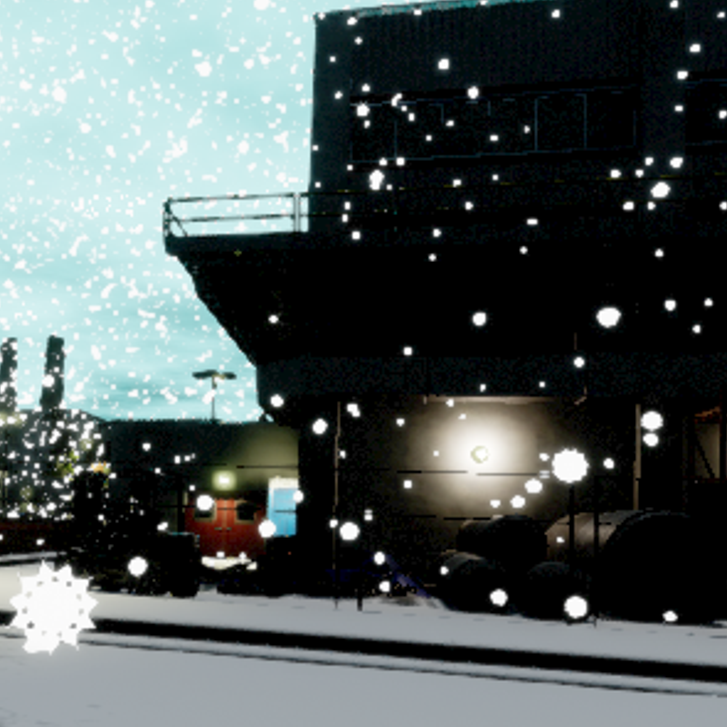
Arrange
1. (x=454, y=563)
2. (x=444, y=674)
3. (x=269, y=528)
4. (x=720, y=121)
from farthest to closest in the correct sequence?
(x=720, y=121) > (x=454, y=563) > (x=444, y=674) > (x=269, y=528)

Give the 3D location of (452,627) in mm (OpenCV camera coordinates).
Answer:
(1100, 3485, 10321)

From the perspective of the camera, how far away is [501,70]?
2255cm

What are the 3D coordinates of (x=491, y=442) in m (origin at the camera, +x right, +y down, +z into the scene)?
(3.00, 2.12, 20.57)

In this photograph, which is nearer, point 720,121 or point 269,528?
point 269,528

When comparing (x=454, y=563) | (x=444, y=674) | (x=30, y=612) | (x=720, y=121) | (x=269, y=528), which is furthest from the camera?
(x=720, y=121)

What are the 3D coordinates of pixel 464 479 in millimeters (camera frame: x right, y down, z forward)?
(2362, 3039, 20388)

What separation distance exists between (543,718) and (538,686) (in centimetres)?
150

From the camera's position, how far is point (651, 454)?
66.4ft

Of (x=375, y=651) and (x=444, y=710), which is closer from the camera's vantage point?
(x=444, y=710)

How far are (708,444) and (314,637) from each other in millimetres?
14492

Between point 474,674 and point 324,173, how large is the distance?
16.0 metres

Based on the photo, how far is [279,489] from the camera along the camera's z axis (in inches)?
1036

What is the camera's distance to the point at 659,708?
7.42 meters

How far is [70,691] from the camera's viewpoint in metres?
6.00

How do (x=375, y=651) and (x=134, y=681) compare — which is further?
(x=375, y=651)

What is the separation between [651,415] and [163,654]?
18.4 ft

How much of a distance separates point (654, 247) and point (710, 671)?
1269 cm

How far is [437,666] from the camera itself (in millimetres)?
8299

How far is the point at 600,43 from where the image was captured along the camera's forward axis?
22.6 m

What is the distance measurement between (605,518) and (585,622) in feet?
9.22

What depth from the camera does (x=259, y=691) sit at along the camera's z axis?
6682mm

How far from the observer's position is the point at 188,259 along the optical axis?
65.4 feet
